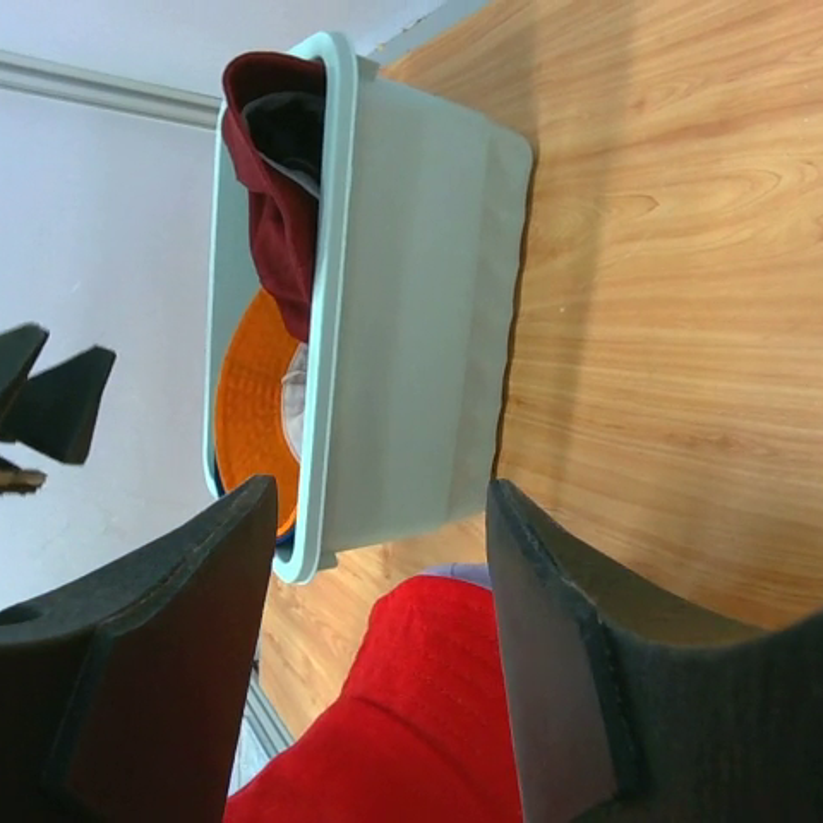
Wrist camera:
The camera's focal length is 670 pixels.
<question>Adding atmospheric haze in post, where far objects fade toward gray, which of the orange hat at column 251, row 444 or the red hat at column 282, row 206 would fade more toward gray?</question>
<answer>the orange hat</answer>
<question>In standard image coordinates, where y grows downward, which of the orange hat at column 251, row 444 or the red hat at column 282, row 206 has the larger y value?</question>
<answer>the orange hat</answer>
